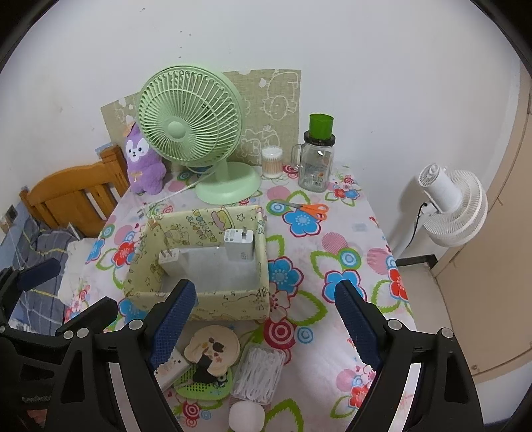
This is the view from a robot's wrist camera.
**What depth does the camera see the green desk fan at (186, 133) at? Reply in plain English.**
The camera is separated from the green desk fan at (186, 133) by 12.0 in.

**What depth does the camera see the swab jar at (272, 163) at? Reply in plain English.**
The camera is separated from the swab jar at (272, 163) by 19.9 in.

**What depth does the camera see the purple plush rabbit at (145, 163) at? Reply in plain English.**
The camera is separated from the purple plush rabbit at (145, 163) by 18.3 in.

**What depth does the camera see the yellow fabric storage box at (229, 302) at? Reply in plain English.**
The camera is separated from the yellow fabric storage box at (229, 302) by 8.9 in.

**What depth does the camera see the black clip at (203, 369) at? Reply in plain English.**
The camera is separated from the black clip at (203, 369) by 8.9 in.

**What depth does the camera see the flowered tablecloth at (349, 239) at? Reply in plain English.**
The camera is separated from the flowered tablecloth at (349, 239) by 15.3 in.

